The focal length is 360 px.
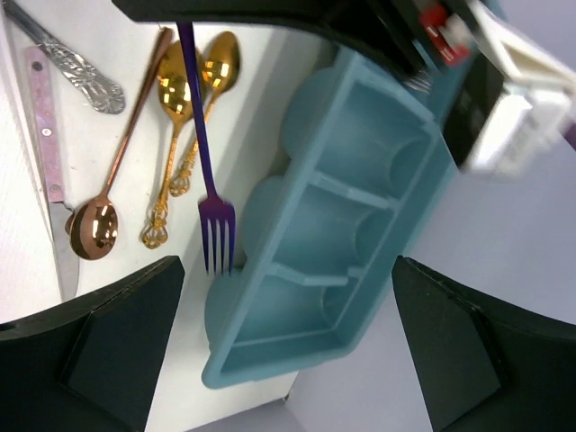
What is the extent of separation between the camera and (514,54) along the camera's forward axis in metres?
0.132

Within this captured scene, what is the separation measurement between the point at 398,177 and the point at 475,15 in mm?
440

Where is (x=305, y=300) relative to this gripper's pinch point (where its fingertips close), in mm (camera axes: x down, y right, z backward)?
(116, 33, -419)

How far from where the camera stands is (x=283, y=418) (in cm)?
71.0

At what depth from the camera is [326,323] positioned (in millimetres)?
588

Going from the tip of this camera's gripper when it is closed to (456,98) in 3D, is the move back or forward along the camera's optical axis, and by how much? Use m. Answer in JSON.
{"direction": "forward", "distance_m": 0.021}

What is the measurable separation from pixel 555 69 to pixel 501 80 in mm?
19

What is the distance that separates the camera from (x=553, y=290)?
1.451 feet

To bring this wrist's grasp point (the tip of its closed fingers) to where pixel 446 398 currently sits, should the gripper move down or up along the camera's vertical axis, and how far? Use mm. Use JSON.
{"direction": "down", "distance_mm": 31}

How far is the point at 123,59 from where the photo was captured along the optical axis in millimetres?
277

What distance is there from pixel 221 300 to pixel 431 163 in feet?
1.161

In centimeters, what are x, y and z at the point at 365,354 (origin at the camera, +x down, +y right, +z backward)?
(24.6, 14.3, -62.1)

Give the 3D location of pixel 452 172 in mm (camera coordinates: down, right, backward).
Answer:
(-61, 243, -512)

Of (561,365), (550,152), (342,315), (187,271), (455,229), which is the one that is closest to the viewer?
(561,365)

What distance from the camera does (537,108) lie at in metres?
0.132

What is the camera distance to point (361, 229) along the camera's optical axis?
568mm

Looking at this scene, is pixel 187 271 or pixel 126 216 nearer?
pixel 126 216

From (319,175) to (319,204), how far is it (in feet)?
0.296

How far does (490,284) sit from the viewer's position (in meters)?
0.494

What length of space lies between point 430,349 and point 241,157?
1.024 feet

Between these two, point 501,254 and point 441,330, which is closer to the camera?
point 441,330

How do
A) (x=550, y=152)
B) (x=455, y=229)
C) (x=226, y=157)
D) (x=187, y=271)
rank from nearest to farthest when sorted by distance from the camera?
(x=226, y=157) < (x=187, y=271) < (x=550, y=152) < (x=455, y=229)

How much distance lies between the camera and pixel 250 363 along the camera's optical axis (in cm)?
43.4

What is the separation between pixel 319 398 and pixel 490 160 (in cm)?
65.4

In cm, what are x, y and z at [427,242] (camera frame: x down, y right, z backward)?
(4.5, 22.8, -56.6)

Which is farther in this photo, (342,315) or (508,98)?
(342,315)

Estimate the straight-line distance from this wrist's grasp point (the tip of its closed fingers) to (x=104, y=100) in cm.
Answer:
22.5
